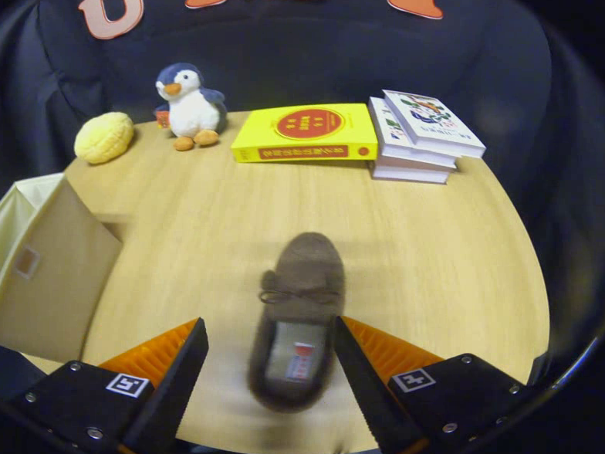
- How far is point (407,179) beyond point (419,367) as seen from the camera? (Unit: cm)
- around 33.0 cm
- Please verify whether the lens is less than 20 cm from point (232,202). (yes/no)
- no
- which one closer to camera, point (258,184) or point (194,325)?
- point (194,325)
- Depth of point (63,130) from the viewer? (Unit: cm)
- around 60.4 cm
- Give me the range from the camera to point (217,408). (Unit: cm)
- around 20.9 cm
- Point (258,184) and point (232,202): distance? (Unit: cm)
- around 5.8 cm
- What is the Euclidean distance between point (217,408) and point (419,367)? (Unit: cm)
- around 25.9 cm
